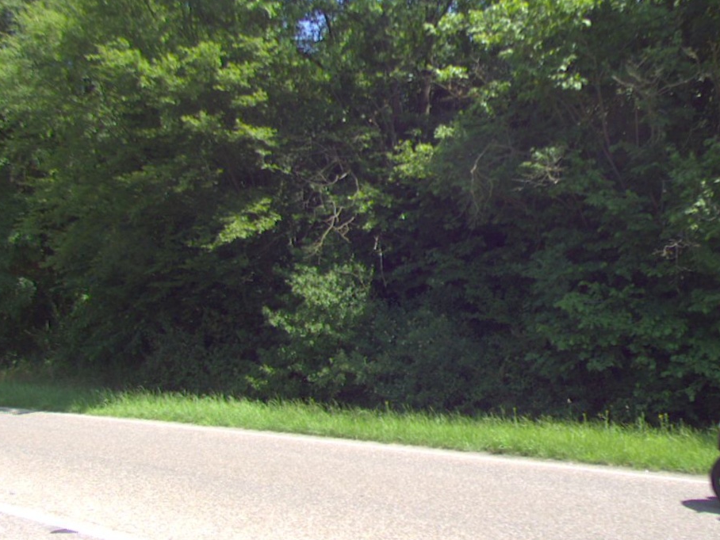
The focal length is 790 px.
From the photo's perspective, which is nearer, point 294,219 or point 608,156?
point 608,156

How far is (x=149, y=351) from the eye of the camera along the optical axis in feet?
67.2

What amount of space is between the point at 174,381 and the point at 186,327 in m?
1.80

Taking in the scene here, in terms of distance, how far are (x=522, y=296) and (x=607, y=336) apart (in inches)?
121

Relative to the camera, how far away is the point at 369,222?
16520mm

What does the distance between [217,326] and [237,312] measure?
1.95 feet

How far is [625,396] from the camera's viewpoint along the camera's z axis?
12.4 metres

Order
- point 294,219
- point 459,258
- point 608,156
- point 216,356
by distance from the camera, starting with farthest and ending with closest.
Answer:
point 294,219, point 216,356, point 459,258, point 608,156

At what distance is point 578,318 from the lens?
13.1 meters

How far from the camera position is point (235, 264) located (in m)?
17.9

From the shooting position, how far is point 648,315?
12.2m

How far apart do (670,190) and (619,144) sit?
1126 mm

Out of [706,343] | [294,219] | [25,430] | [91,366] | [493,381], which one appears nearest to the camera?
[706,343]

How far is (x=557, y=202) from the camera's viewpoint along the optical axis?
14.5m

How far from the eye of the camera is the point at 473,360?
44.6 ft

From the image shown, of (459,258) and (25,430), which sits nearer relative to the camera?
(25,430)

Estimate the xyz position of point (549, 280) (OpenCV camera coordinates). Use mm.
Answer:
(3264, 179, 13367)

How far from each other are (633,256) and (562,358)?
6.38 feet

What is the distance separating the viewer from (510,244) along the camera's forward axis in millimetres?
17895

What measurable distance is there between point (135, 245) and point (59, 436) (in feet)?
27.1

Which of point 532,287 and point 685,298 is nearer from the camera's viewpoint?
point 685,298

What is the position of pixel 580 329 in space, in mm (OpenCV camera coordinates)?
(3528, 923, 12387)

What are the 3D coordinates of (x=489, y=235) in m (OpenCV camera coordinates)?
(2.91, -0.76, 17.61)
